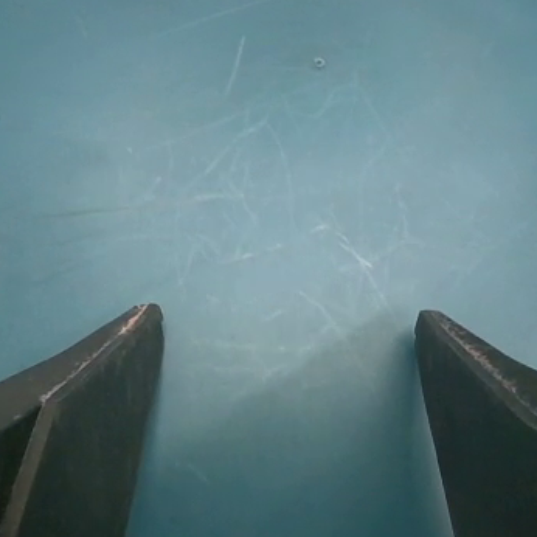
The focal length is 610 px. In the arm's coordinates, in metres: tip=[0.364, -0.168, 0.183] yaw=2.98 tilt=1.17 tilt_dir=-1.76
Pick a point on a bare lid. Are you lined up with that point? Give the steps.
Bare lid: at (306, 104)
Going straight down, the gripper lands at: (286, 325)
Offset right in the image ≈ 0.004 m
Offset up in the image ≈ 0.061 m
Image right, in the arm's axes = (cos(yaw), sin(yaw)) = (cos(2.98), sin(2.98)) = (-0.987, 0.161)
Image up, in the arm's axes = (-sin(yaw), cos(yaw)) = (-0.161, -0.987)
Move = offset right × image right + offset up × image up = 0.004 × (-0.987, 0.161) + 0.061 × (-0.161, -0.987) = (-0.014, -0.060) m
New position = tip + move = (0.364, -0.168) + (-0.014, -0.060) = (0.350, -0.228) m
Length of the move = √((-0.014)² + (-0.060)²) = 0.062 m
Lined up (within 0.02 m)? 0.062 ≥ 0.02, so no
